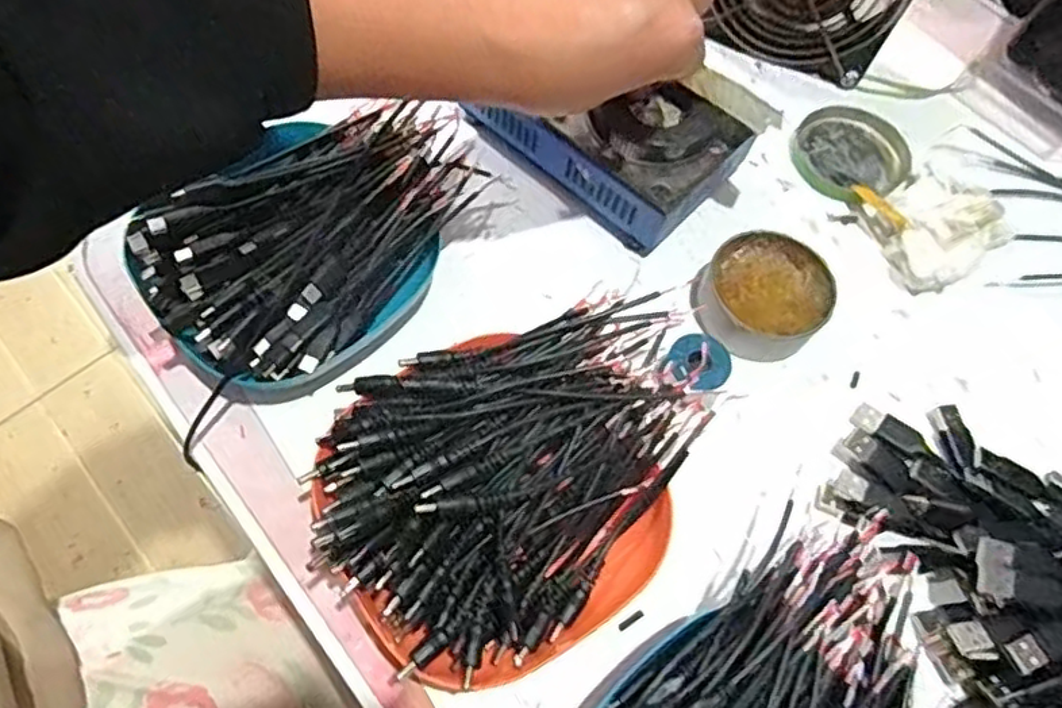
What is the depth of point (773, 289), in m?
0.389
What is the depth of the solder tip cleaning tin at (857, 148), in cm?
46.2
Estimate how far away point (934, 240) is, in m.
0.415
